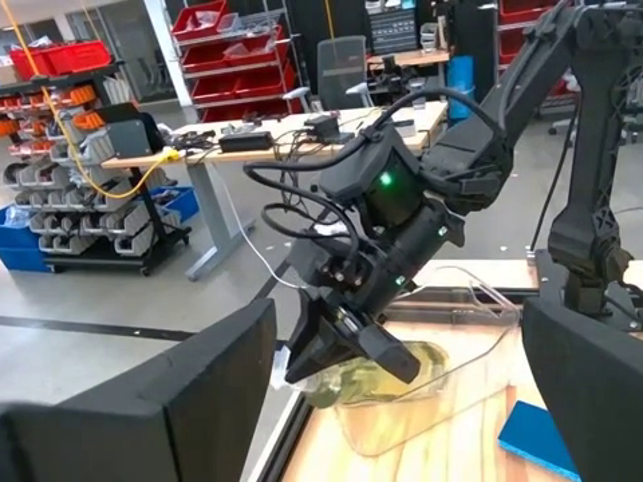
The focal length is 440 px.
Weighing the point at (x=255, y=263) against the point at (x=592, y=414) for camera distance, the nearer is the point at (x=592, y=414).
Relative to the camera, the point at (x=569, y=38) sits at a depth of 0.40 m.
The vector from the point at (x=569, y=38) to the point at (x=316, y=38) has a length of 4.53 m.
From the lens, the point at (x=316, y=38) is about 4.50 m away.
